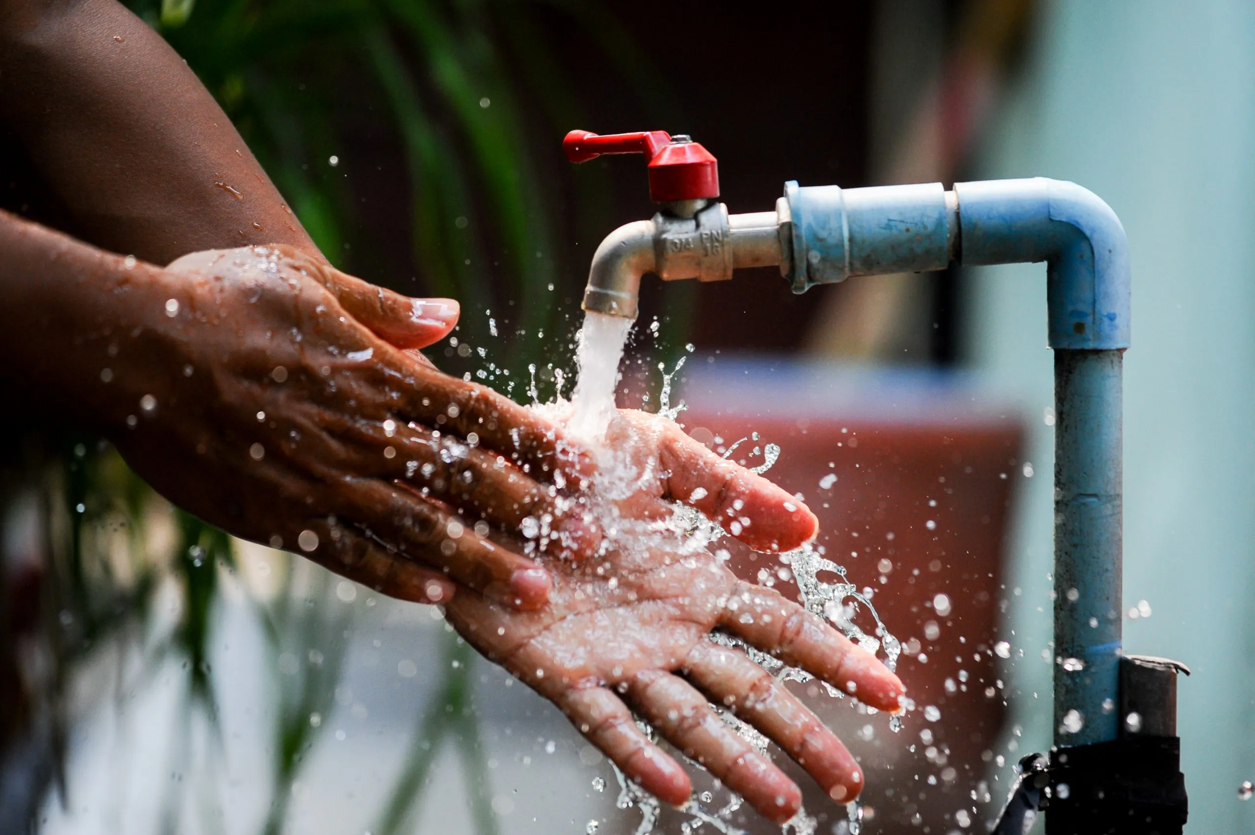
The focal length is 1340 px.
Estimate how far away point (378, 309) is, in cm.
57.0
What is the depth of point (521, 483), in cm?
58.2
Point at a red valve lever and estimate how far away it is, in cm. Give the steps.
Pixel: (664, 161)
Edges: (566, 135), (718, 180)
Size in pixels = sqrt((718 - 566)^2 + (180 - 135)^2) = 159 px
Actual size ≈ 5.8 cm
Depth = focal length * actual size / size in pixels = 1340 * 5.8 / 159 = 48.9 cm
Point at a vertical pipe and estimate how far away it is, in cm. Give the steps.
Pixel: (1088, 544)
Edges: (1085, 744), (1088, 352)
Size in pixels = sqrt((1088 - 1085)^2 + (744 - 352)^2) = 392 px
Actual size ≈ 14.3 cm
Depth = focal length * actual size / size in pixels = 1340 * 14.3 / 392 = 48.9 cm
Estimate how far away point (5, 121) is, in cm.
64.5
